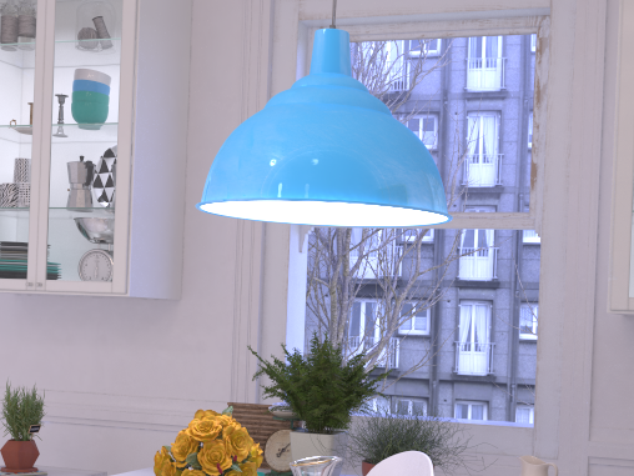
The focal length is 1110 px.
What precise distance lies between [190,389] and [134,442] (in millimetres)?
349

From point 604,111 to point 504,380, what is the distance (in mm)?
3709

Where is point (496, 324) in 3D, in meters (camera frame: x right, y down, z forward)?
(1.22, 0.59, 7.46)

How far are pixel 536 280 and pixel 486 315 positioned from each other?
42 cm

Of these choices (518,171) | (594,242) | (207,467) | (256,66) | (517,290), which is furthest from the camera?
(517,290)

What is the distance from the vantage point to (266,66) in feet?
14.9

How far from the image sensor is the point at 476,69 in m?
4.35

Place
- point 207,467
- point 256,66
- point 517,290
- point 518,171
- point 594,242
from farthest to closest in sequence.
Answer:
point 517,290, point 256,66, point 518,171, point 594,242, point 207,467

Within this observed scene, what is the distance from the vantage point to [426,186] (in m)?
2.32

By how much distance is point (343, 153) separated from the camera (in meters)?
2.24

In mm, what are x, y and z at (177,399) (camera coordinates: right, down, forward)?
(-571, 664, 4573)

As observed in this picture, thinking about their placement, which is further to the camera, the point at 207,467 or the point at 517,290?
the point at 517,290

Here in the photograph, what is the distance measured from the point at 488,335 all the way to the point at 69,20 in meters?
3.99

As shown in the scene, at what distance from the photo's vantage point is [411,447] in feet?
11.0

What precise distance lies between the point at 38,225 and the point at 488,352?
12.7 ft

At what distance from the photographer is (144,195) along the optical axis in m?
4.35

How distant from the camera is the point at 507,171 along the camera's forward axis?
168 inches

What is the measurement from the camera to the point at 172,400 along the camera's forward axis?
4578 millimetres

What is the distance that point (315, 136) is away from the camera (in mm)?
2261

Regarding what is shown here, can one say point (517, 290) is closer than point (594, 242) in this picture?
No

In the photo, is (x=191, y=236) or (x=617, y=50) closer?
(x=617, y=50)

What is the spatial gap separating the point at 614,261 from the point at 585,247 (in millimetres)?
426

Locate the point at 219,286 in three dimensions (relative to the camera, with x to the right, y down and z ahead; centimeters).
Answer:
(-40, 20, 454)
